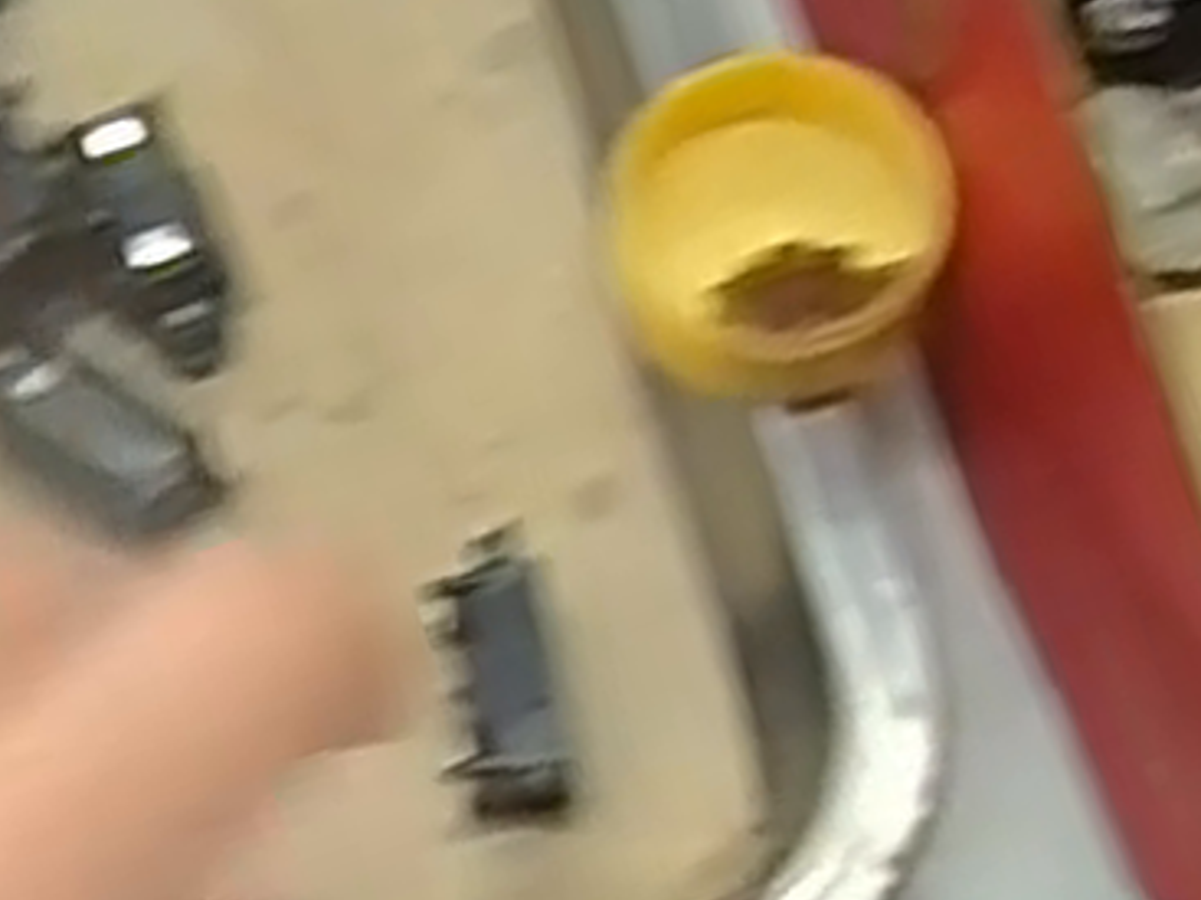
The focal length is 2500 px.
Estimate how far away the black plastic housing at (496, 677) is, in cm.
30.4
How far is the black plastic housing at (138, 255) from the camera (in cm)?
31.9
